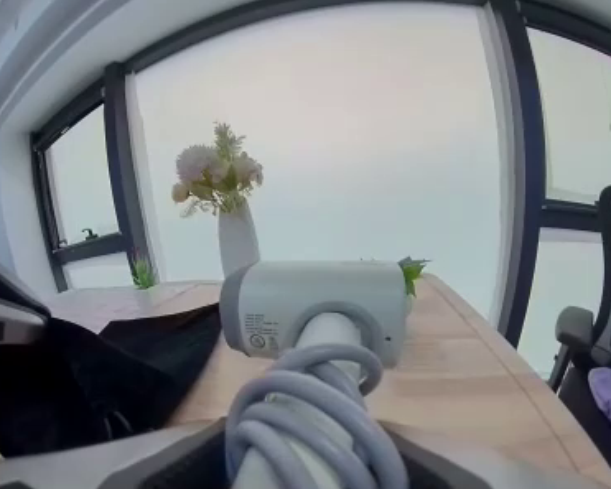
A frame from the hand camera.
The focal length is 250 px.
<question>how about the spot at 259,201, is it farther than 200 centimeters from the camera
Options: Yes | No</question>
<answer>No</answer>
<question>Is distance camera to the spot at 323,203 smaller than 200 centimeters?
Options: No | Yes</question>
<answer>Yes</answer>
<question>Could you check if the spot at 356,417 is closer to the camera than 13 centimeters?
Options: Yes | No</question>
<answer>Yes</answer>
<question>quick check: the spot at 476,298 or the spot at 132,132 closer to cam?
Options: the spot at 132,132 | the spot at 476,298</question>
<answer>the spot at 476,298</answer>
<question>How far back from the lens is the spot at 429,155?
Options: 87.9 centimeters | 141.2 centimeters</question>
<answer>87.9 centimeters</answer>
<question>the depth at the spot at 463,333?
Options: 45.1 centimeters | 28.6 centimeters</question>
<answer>28.6 centimeters</answer>
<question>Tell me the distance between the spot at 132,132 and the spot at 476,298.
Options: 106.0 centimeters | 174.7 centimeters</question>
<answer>174.7 centimeters</answer>
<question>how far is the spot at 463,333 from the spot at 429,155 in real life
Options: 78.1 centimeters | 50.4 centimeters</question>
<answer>78.1 centimeters</answer>
